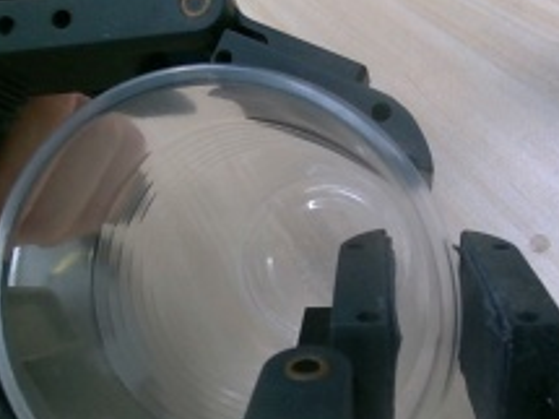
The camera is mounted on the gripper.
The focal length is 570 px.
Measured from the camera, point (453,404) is 0.16 metres away.
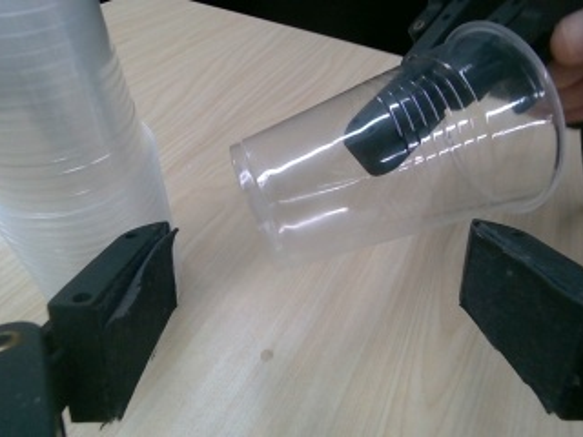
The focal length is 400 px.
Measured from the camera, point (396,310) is 0.23 metres away.
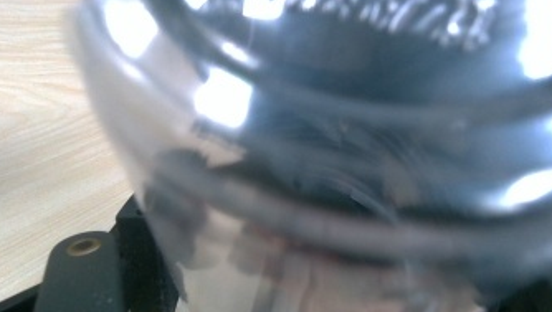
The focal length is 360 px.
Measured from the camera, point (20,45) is 0.27 metres away.
